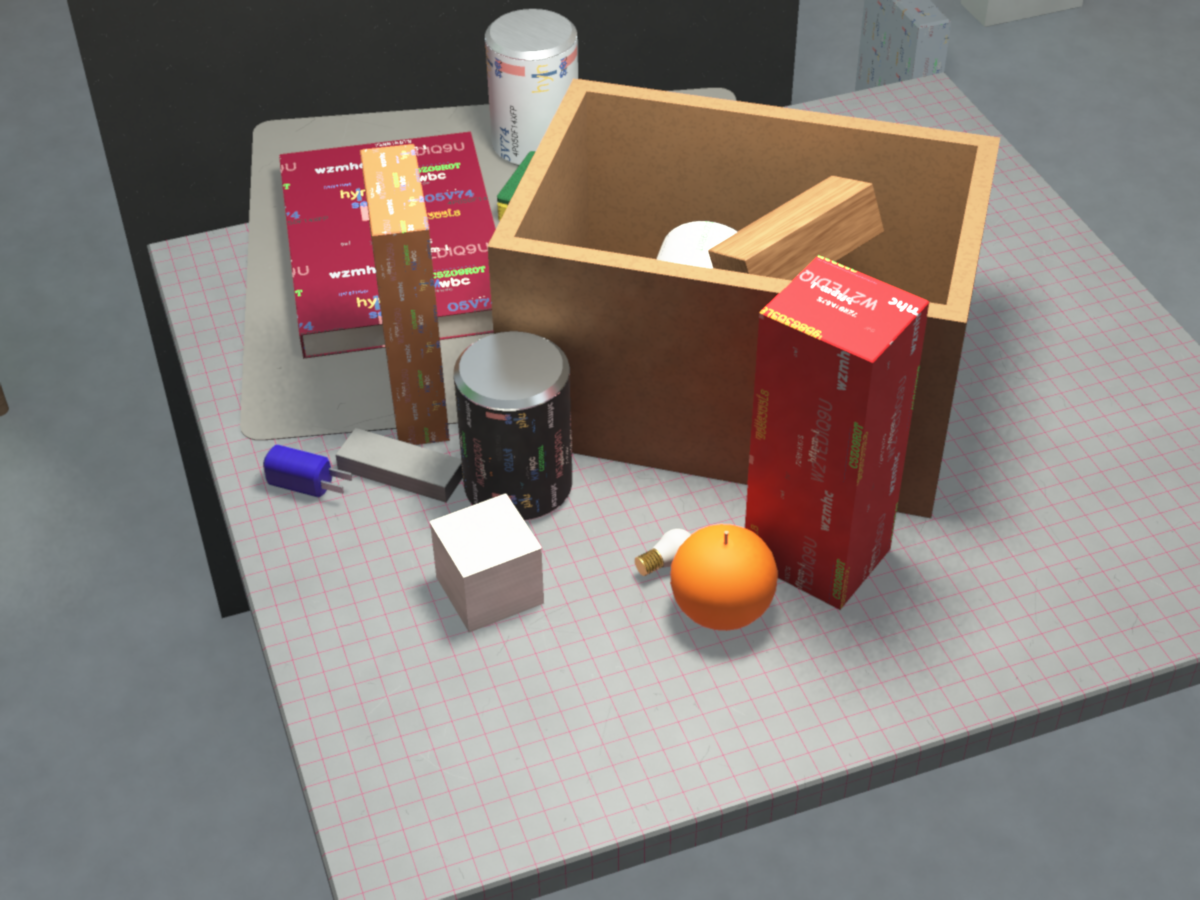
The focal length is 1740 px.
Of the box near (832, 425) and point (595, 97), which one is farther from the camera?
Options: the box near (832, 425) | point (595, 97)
point (595, 97)
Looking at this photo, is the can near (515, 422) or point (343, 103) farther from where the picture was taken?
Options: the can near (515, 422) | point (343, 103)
point (343, 103)
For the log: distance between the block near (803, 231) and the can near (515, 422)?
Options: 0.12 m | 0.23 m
0.23 m
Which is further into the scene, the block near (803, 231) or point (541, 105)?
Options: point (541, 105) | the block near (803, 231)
point (541, 105)
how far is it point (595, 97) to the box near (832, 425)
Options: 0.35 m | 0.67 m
0.35 m
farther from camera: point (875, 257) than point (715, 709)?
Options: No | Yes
Yes
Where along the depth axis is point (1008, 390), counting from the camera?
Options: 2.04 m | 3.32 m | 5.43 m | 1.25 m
1.25 m
